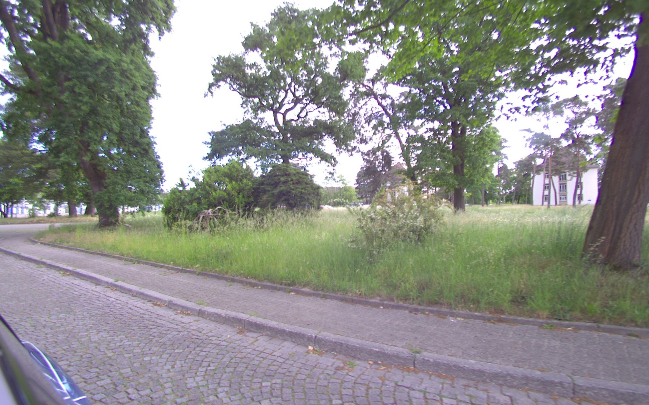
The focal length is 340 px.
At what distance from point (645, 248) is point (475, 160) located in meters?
27.0

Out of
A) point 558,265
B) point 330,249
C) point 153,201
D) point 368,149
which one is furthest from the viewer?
point 368,149

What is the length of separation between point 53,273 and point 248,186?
9406 mm

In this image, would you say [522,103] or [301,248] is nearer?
[522,103]

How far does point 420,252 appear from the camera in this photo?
23.2 ft

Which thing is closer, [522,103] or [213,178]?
[522,103]

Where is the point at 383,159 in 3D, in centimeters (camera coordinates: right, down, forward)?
(711, -450, 3730)

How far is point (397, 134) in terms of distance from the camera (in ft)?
111

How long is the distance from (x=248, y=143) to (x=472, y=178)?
21.0 meters

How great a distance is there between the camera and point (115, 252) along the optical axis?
10214 mm

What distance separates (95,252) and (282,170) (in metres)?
8.35

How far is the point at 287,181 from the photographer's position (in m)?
15.8

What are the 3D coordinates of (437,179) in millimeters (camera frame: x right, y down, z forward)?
(10914, -1979, 31146)

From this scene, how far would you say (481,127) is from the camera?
103 ft

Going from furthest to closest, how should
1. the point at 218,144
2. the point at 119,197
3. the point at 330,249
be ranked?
the point at 218,144 > the point at 119,197 > the point at 330,249

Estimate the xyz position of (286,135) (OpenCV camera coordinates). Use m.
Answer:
(-2.41, -4.65, 24.28)

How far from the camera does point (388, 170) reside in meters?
38.1

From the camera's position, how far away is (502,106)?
589 centimetres

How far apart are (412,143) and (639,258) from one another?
27.1 m

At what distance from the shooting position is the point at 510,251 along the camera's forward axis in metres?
7.47

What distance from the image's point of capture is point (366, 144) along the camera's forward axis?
37.0 meters

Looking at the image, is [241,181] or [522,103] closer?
[522,103]

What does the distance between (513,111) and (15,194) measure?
201 ft
